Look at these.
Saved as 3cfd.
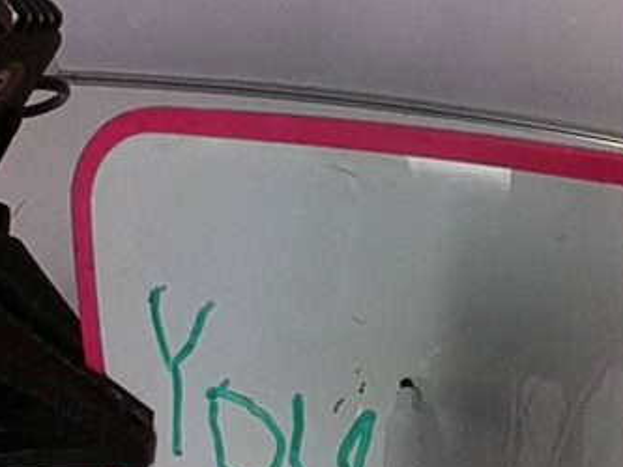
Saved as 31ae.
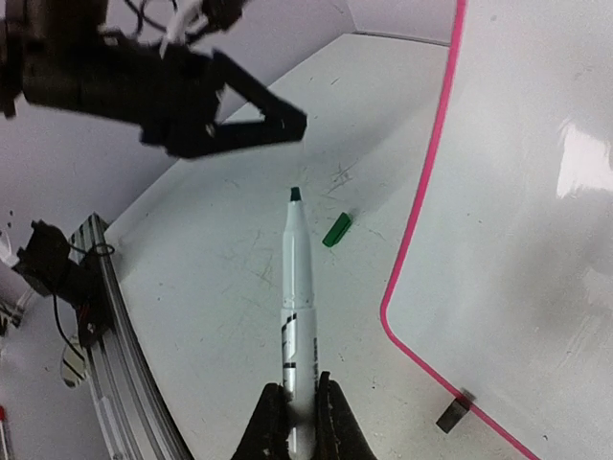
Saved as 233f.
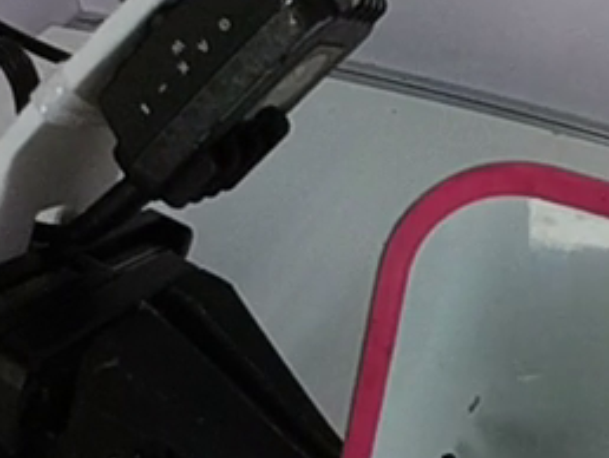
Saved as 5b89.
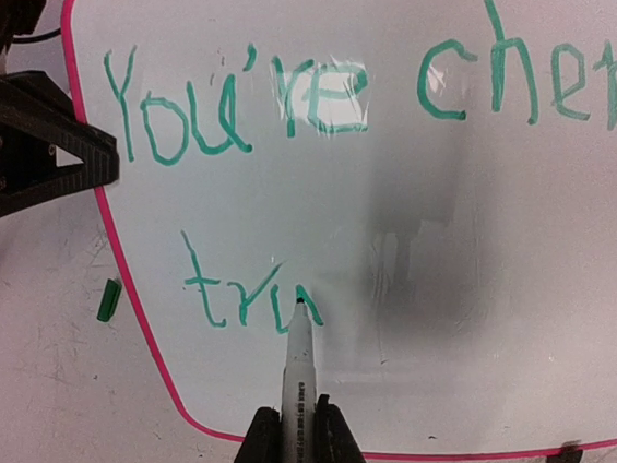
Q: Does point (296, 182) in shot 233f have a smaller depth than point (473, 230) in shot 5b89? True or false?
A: false
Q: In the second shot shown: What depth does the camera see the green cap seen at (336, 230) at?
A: approx. 14.2 in
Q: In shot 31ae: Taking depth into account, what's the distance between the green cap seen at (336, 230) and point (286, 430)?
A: approx. 11.4 in
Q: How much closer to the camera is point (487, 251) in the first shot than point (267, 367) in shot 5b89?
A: 2.1 in
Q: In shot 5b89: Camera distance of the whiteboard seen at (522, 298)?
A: approx. 5.4 in
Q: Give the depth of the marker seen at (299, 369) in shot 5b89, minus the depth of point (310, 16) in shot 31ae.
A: -21.9 in
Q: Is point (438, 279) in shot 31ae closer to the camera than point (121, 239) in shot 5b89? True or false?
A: false
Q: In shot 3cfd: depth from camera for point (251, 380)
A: approx. 6.2 in
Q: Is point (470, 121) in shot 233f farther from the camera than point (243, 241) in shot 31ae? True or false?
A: true
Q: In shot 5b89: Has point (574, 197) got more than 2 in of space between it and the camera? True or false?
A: true
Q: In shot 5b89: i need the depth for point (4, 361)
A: approx. 12.4 in
